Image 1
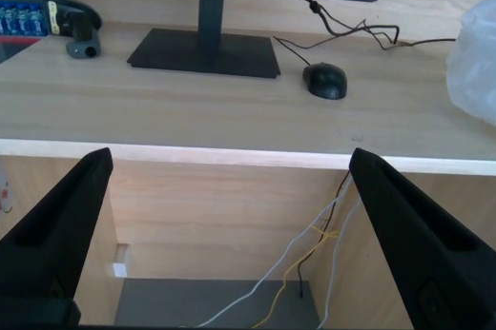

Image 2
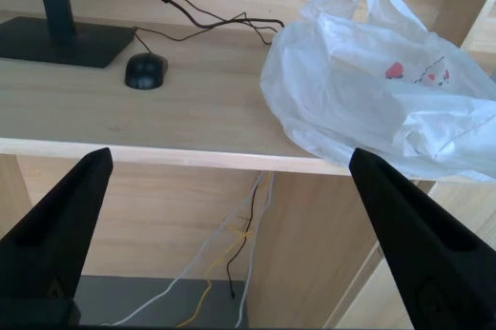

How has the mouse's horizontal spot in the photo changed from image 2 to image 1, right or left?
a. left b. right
b
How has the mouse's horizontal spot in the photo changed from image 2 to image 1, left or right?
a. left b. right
b
